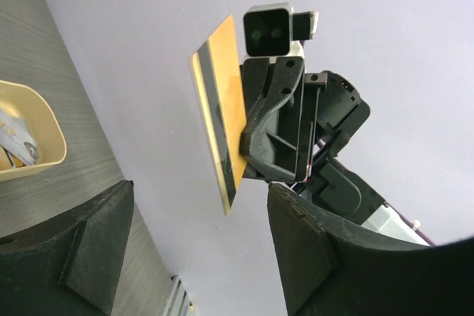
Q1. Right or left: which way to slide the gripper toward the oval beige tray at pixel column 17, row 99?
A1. For the oval beige tray at pixel column 17, row 99, it's left.

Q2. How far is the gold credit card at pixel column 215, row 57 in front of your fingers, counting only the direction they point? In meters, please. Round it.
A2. The gold credit card at pixel column 215, row 57: 0.03 meters.

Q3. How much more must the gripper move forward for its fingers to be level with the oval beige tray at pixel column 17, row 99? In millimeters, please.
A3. Roughly 196 millimeters.

